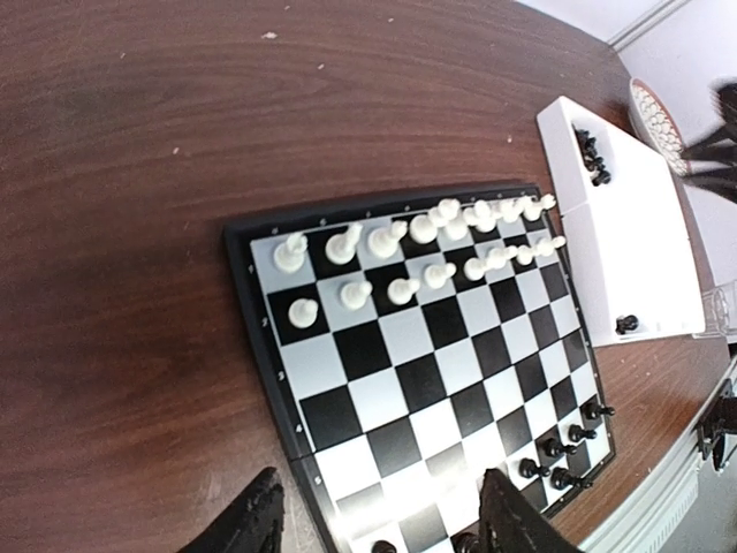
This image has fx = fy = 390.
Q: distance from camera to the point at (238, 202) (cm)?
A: ~23.8 cm
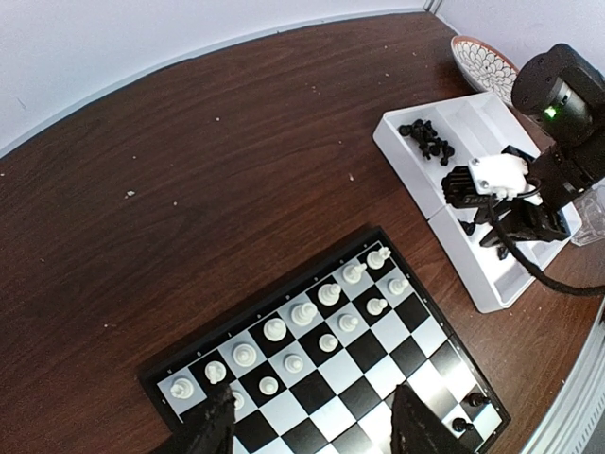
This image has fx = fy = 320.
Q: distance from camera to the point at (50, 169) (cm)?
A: ~29.4 cm
